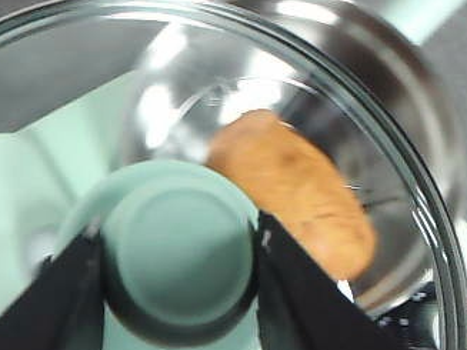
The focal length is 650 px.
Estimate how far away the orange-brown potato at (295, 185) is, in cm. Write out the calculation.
True span ≈ 8.0 cm
Edges: (228, 125), (373, 256)
Apparent span = √((373 - 228)² + (256 - 125)²) = 195 px
Depth = focal length × true span / apparent span = 650 × 8.0 / 195 = 26.7 cm
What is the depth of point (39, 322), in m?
0.086
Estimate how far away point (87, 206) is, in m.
0.126
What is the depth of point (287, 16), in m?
0.307
